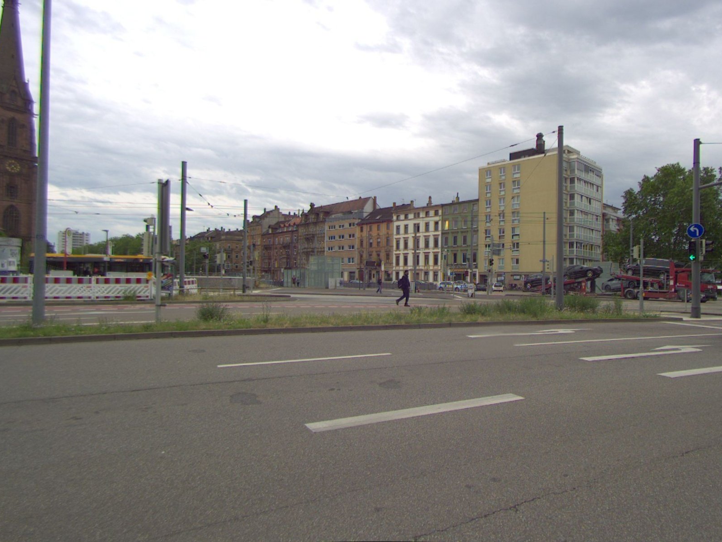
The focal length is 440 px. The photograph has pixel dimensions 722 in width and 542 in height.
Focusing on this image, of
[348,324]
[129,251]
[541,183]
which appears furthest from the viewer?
[541,183]

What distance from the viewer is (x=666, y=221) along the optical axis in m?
65.6

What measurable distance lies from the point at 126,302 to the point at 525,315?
15.3m

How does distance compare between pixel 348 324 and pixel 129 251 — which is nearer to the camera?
pixel 348 324

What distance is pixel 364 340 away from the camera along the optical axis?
29.9 ft

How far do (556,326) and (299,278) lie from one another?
52.0 m

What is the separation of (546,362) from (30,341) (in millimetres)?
9027

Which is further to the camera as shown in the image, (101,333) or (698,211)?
(698,211)

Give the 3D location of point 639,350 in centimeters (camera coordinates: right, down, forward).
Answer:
(566, 155, 874)

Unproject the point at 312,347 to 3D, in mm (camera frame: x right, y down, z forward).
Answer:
(-873, 1358, 8248)

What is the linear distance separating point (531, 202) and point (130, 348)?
7773cm

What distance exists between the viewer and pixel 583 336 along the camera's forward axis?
1033cm

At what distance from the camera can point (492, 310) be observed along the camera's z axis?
16.3 meters

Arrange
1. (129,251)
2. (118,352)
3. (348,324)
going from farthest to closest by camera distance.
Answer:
(129,251), (348,324), (118,352)

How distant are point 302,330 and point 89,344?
4056 millimetres

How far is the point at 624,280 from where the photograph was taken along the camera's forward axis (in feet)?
145

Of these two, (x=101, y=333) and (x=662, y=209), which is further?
(x=662, y=209)

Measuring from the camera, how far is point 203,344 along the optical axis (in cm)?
824

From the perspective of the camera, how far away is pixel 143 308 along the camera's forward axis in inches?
634

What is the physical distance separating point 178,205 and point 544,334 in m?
20.3

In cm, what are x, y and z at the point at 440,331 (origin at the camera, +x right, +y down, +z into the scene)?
(195, 141, 1071)

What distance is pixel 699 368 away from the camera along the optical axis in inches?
275

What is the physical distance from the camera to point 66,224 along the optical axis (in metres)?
24.1
